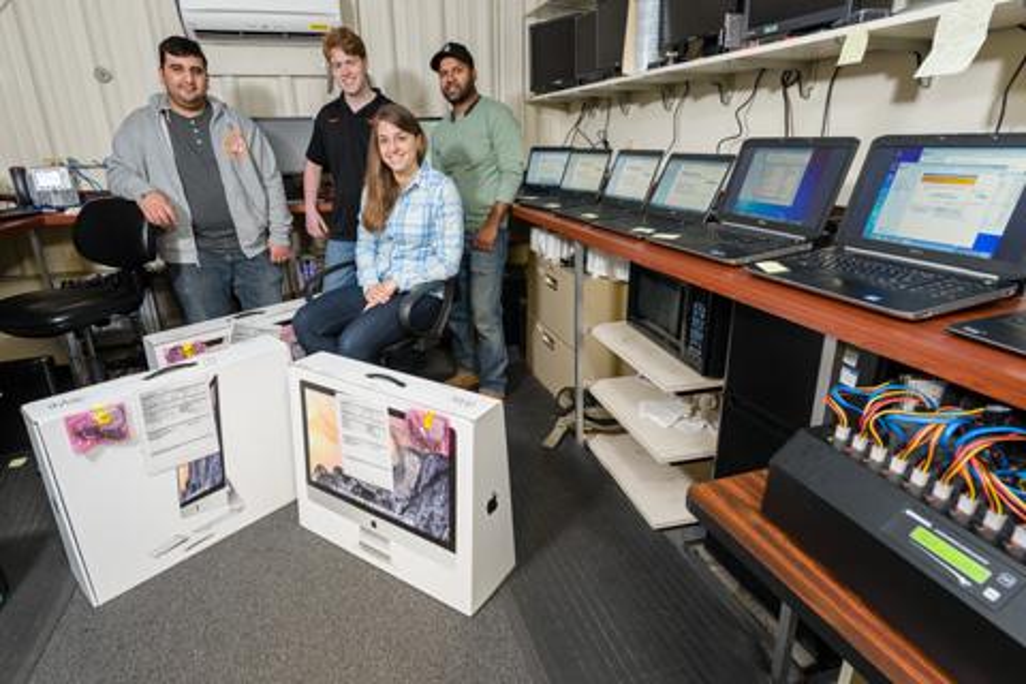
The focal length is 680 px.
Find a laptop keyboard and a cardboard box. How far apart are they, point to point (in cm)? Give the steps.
Laptop keyboard: at (890, 274), depth ≈ 127.5 cm
Cardboard box: at (165, 462), depth ≈ 173.9 cm
Gap in the image plane ≈ 166.6 cm
Depth gap = 173.9 - 127.5 = 46.4 cm
Straight-line distance = sqrt(gap in the image plane^2 + depth gap^2) = sqrt(166.6^2 + 46.4^2) = 172.9 cm
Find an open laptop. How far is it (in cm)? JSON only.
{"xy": [772, 199], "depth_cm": 166.1}
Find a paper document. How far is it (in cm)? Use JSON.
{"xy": [178, 422], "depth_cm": 174.8}
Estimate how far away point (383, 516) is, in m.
1.752
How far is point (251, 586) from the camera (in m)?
1.743
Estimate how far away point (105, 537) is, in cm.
167.8
